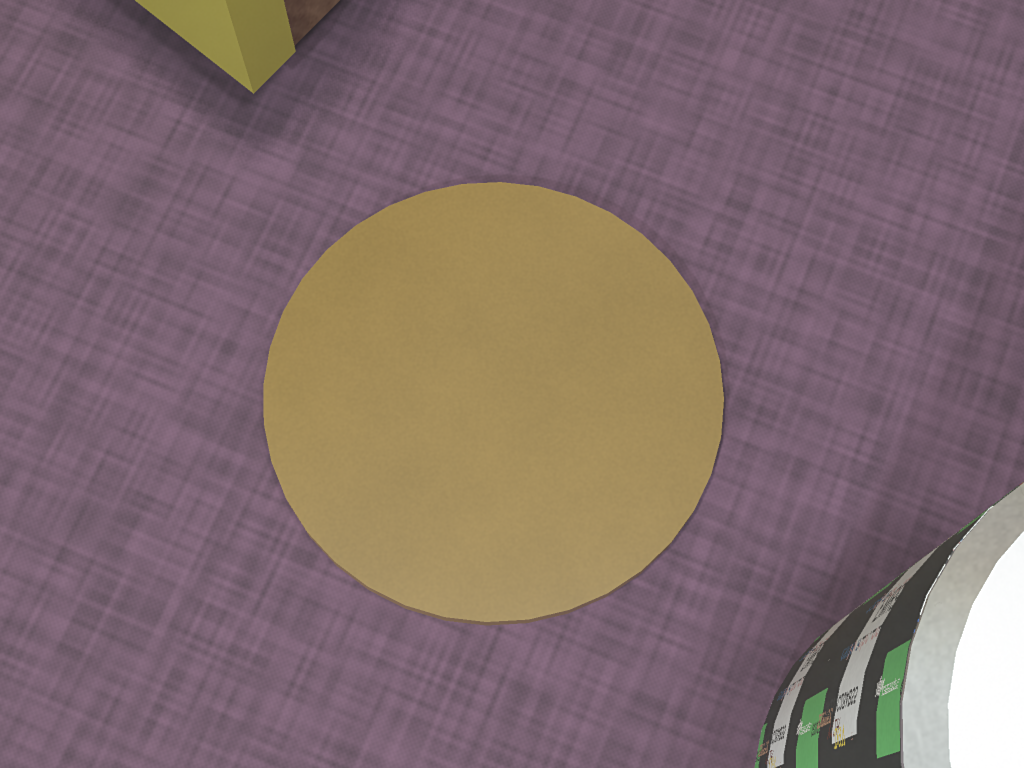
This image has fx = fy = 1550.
<question>The coaster width?
A: 2.2 centimeters
B: 3.5 centimeters
C: 5.5 centimeters
D: 8.6 centimeters</question>
<answer>D</answer>
<question>The coaster — depth?
A: 28.9 centimeters
B: 20.3 centimeters
C: 41.1 centimeters
D: 14.2 centimeters</question>
<answer>A</answer>
